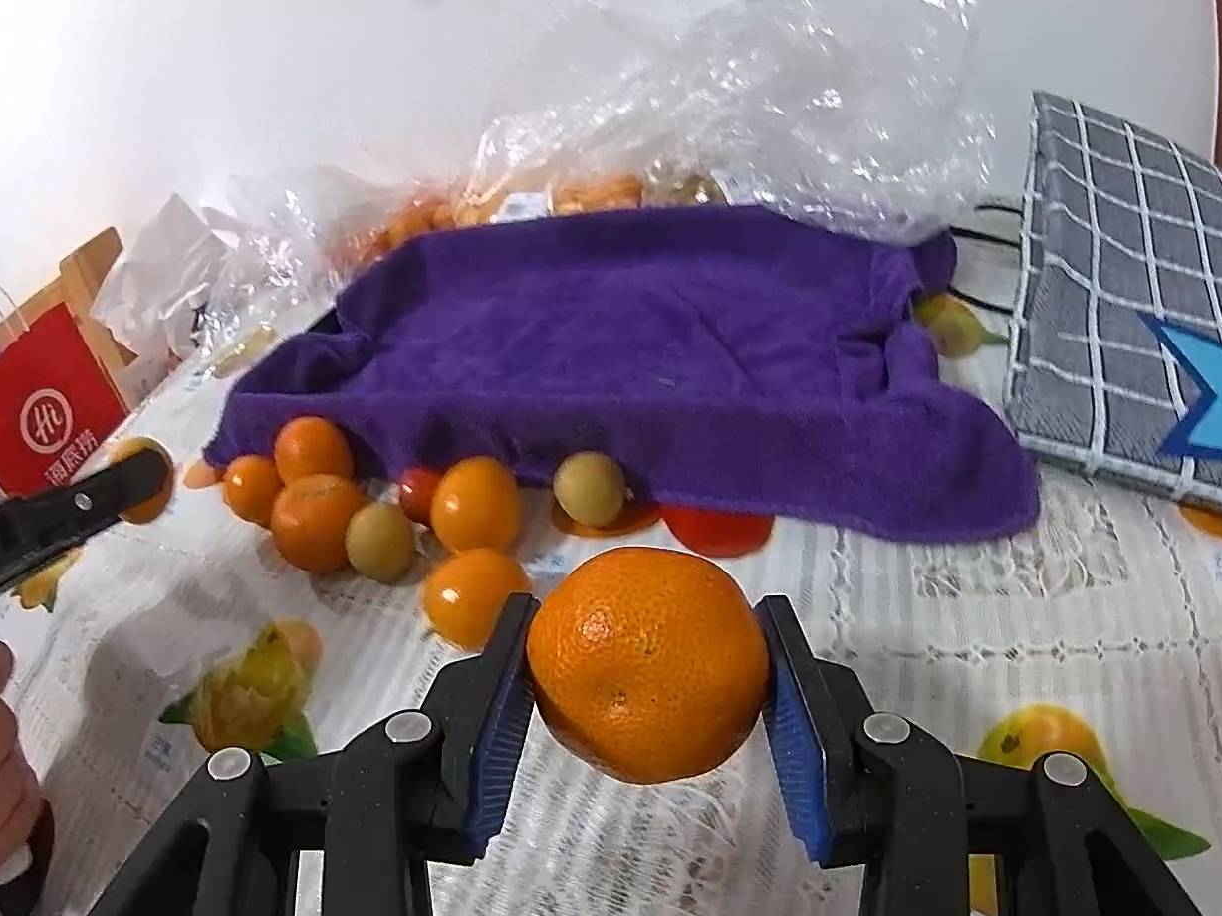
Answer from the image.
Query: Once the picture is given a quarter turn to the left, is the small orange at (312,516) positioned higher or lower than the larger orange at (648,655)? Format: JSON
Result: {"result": "lower"}
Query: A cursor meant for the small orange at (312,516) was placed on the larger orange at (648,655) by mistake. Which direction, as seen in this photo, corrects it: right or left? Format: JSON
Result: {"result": "left"}
